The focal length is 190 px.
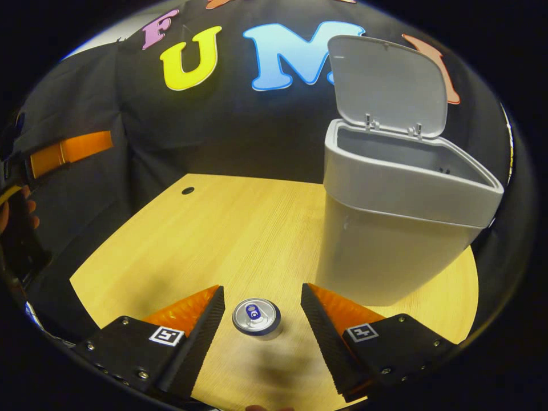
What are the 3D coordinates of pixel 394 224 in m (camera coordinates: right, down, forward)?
(0.111, 0.018, 0.140)

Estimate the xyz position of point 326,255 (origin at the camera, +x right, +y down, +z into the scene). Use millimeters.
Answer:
(71, 74, 226)

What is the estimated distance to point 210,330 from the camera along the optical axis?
3.47 inches

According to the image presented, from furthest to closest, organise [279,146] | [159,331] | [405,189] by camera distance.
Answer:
1. [279,146]
2. [405,189]
3. [159,331]

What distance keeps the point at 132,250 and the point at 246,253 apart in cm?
36.4

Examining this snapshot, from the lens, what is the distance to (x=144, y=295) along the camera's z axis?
291 mm

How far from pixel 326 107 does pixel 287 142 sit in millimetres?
177

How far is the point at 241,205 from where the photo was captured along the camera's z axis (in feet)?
1.771

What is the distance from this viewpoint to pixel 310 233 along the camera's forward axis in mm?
420

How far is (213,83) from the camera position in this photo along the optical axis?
1.424ft

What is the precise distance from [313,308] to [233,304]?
0.241m

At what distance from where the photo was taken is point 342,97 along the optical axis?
0.735 ft

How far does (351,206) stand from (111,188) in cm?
101.7

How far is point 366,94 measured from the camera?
203mm

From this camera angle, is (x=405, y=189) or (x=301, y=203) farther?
(x=301, y=203)

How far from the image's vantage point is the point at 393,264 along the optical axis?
0.175 metres

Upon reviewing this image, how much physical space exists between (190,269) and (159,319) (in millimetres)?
321

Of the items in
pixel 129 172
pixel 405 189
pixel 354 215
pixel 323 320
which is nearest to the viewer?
pixel 323 320

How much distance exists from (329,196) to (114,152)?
35.66 inches

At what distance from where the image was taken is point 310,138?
49.2 centimetres

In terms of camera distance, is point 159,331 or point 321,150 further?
point 321,150

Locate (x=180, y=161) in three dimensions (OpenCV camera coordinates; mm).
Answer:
(-423, -231, 734)

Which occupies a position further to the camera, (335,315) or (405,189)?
(405,189)
